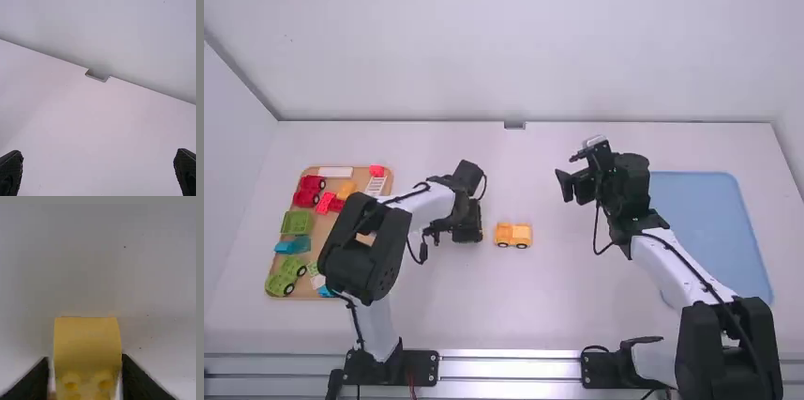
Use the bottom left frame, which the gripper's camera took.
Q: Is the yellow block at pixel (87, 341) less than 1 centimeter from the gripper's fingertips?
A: No
